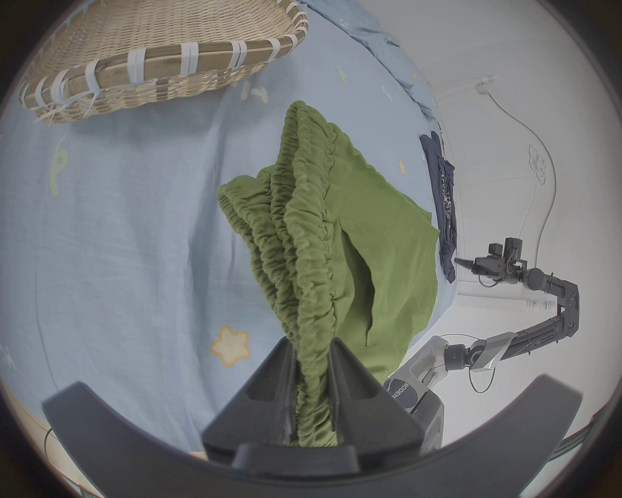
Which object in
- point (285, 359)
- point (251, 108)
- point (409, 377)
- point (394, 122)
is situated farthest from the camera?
point (394, 122)

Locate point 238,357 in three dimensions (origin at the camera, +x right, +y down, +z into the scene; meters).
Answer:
(-0.062, 0.092, 0.121)

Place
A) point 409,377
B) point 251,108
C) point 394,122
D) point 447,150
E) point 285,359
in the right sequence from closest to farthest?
point 285,359, point 251,108, point 409,377, point 394,122, point 447,150

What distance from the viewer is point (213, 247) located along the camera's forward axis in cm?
11.4

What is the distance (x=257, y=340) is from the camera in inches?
5.20

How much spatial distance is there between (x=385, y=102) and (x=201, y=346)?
559 millimetres

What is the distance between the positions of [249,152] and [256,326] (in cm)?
15.2

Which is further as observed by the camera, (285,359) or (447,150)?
(447,150)

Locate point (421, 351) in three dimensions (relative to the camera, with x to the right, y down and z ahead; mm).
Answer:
(318, 294, 383)

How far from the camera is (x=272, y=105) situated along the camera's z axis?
0.14m

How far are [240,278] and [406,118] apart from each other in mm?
616

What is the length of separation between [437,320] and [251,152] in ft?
2.40

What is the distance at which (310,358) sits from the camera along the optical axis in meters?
0.07

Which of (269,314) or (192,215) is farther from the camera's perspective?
(269,314)

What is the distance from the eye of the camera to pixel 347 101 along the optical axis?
21.7 cm

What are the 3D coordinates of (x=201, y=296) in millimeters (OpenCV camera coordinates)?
(-81, 35, 108)

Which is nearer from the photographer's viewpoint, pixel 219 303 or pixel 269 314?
pixel 219 303

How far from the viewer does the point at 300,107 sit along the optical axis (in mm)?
70

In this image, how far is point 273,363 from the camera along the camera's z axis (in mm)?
63

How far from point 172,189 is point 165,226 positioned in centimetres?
2.7

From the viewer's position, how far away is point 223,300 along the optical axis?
11.7 centimetres

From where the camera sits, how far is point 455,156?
29.06 inches

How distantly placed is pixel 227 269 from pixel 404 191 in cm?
35.5
